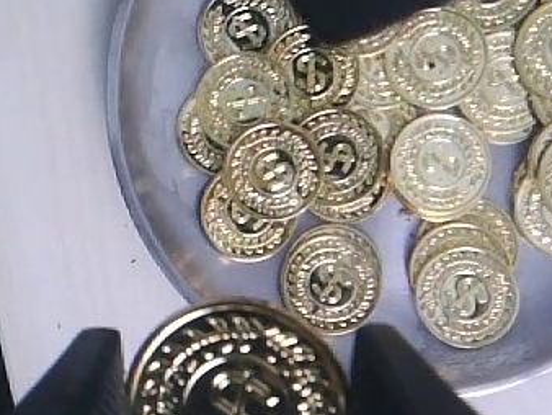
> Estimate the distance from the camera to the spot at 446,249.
277 millimetres
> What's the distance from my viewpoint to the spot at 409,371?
105 millimetres
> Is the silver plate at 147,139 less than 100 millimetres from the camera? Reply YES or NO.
NO
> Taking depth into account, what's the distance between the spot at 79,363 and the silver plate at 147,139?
181 millimetres
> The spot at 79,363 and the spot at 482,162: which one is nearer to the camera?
The spot at 79,363
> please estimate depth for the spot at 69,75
277 millimetres
